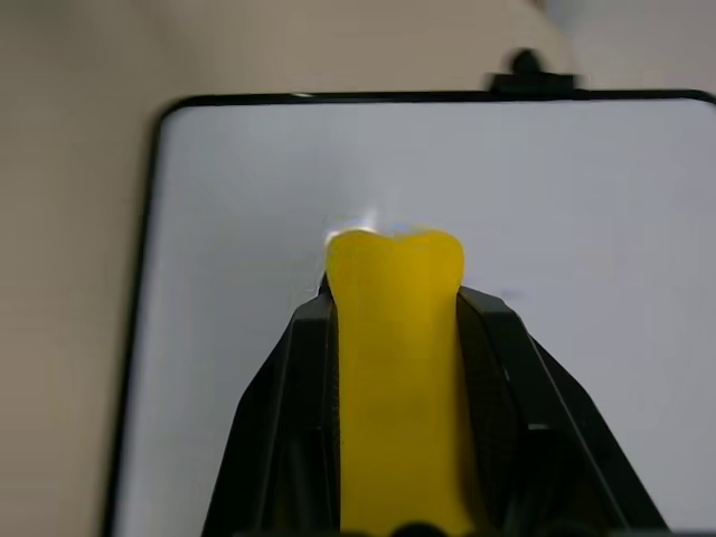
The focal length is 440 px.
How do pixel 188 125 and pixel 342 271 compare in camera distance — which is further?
pixel 188 125

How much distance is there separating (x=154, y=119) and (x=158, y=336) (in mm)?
69

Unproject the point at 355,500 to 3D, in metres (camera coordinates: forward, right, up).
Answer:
(0.075, 0.001, -0.040)

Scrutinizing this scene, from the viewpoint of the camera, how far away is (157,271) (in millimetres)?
113

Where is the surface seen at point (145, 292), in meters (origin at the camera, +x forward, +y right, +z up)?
(0.113, -0.053, -0.006)

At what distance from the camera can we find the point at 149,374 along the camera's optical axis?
105mm

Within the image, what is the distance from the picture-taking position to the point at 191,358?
10.6 cm

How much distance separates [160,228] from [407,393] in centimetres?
7.8

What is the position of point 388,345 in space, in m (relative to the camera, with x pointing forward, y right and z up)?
(0.088, 0.007, -0.015)

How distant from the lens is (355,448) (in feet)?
0.26

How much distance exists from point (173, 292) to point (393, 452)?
0.07m

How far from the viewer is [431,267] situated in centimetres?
9.7

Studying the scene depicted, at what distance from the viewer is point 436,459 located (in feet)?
0.26

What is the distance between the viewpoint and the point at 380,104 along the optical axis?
139 millimetres

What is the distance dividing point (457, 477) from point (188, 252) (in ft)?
0.27

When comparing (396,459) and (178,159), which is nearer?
(396,459)

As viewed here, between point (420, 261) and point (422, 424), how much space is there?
34mm

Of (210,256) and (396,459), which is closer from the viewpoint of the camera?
(396,459)

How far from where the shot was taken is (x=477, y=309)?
0.08 meters

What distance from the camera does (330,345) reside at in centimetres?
7.6
